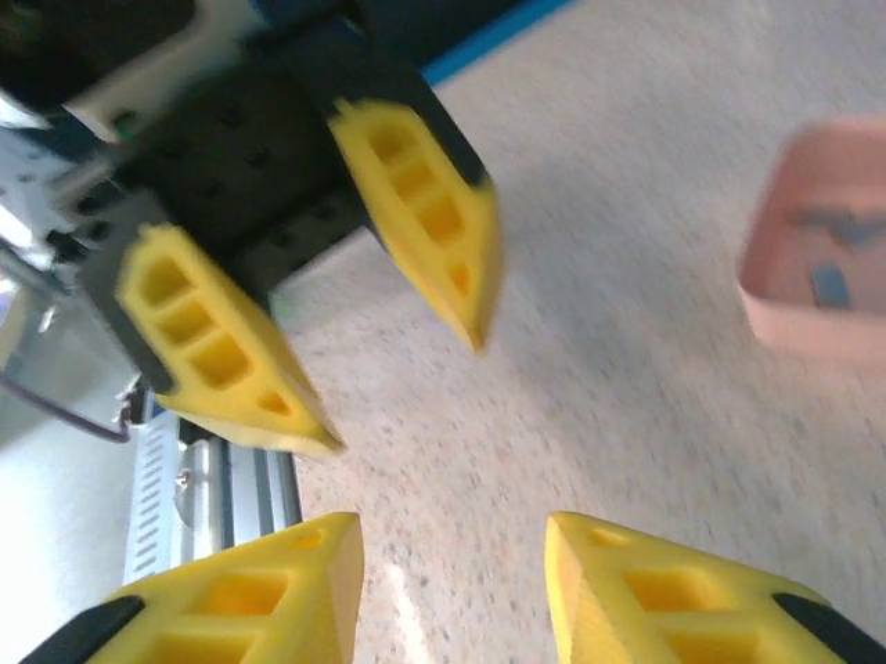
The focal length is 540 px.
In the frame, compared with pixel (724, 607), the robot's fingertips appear higher.
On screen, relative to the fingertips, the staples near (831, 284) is higher.
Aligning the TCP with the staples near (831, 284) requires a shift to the right.
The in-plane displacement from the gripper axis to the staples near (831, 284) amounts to 7.6 inches right and 0.9 inches down.
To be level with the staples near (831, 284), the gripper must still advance 7.4 inches.
